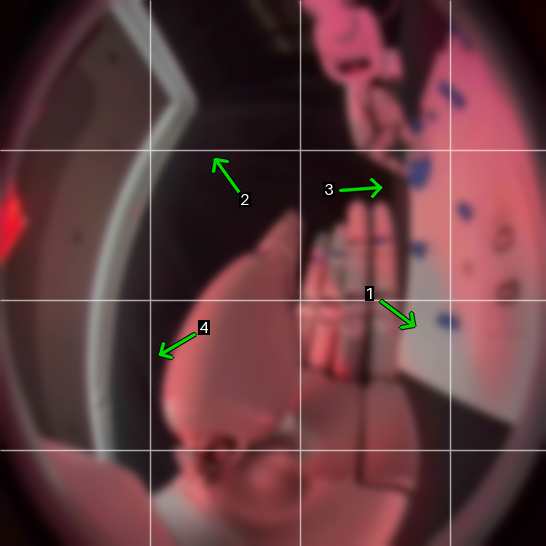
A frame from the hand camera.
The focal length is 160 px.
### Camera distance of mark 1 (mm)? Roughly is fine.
roughly 174 millimeters

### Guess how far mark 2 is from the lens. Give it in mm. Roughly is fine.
roughly 855 millimeters

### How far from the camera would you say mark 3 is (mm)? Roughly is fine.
roughly 554 millimeters

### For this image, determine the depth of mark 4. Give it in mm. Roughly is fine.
roughly 711 millimeters

